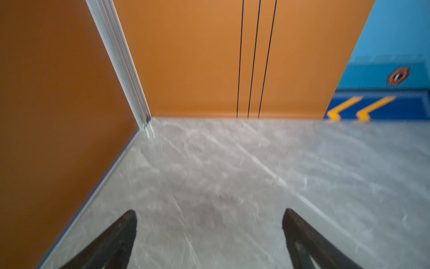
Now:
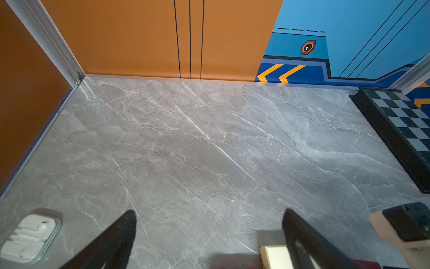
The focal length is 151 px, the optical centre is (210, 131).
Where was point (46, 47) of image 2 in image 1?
[128, 94]
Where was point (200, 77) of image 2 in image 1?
[258, 115]
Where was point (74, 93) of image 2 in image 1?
[141, 133]
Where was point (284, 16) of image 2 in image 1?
[364, 45]
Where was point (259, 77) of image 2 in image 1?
[329, 113]
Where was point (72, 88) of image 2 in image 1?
[139, 129]
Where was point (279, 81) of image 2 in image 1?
[358, 117]
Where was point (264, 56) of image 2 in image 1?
[337, 90]
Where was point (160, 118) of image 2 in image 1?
[222, 157]
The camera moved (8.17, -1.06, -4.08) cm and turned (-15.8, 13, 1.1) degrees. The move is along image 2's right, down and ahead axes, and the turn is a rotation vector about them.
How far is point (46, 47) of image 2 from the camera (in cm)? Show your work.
In image 1: (128, 94)
Lens distortion: small, but non-square pixels can throw off triangulation
Estimated depth ≈ 40.6 cm
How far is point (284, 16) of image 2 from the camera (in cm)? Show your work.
In image 1: (364, 45)
Lens distortion: small, but non-square pixels can throw off triangulation
Estimated depth ≈ 41.4 cm
